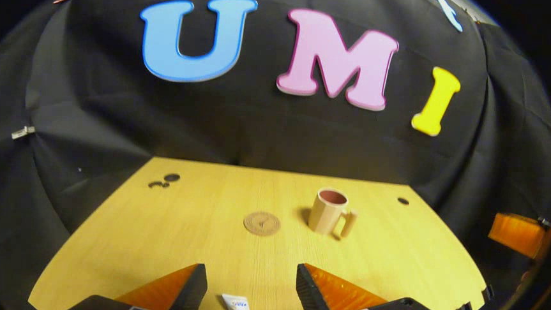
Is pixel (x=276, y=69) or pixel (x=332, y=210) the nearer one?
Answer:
pixel (x=332, y=210)
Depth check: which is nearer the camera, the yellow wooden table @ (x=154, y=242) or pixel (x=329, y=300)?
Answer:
pixel (x=329, y=300)
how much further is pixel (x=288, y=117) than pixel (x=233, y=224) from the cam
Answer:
about 176 millimetres
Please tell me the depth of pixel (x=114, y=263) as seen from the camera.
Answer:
about 238 millimetres
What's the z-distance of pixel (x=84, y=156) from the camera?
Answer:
about 509 millimetres
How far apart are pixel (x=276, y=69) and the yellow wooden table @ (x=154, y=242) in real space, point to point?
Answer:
about 570 millimetres
